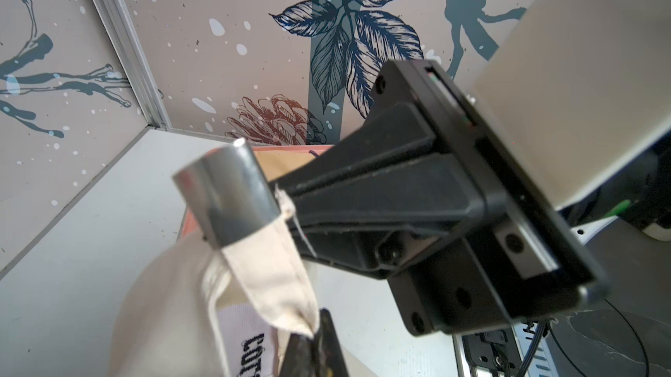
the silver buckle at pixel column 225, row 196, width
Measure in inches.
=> 0.9 inches
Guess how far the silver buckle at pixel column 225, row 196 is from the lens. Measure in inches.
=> I'd estimate 2.7 inches.
